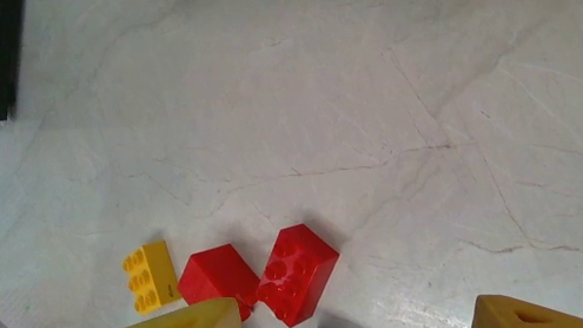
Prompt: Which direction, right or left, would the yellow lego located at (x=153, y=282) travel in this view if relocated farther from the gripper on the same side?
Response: left

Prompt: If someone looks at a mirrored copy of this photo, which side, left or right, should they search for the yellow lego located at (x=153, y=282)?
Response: right

